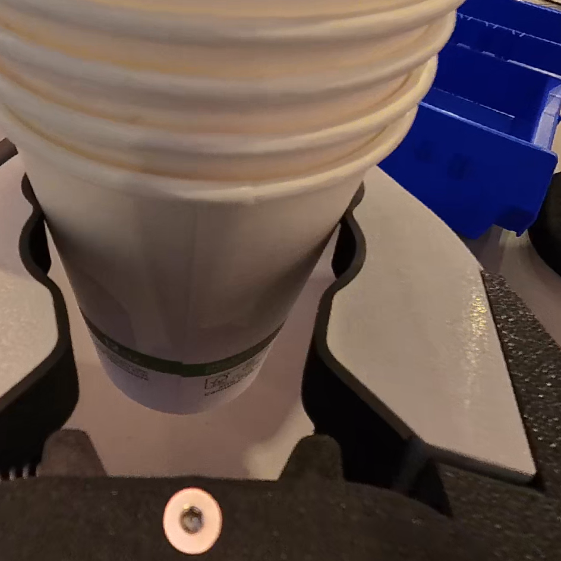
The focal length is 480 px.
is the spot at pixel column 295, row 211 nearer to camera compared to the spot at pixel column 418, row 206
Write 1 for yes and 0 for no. 1
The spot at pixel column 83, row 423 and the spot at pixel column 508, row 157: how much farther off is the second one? approx. 2.0 inches
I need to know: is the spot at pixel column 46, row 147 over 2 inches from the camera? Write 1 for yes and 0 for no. 1
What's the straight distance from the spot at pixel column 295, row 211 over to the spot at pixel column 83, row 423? approx. 9.4 inches
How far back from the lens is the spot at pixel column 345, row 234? approx. 4.2 inches
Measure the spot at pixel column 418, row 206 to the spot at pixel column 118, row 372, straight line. approx. 3.6 inches
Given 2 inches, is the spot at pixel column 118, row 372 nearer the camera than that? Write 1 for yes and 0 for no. 0
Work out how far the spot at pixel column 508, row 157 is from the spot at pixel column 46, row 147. approx. 12.5 inches
